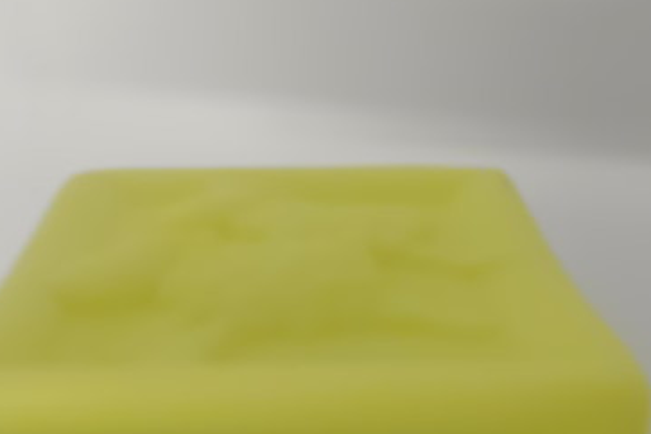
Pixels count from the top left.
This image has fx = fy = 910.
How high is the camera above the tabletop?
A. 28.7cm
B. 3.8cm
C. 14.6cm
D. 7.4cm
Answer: A
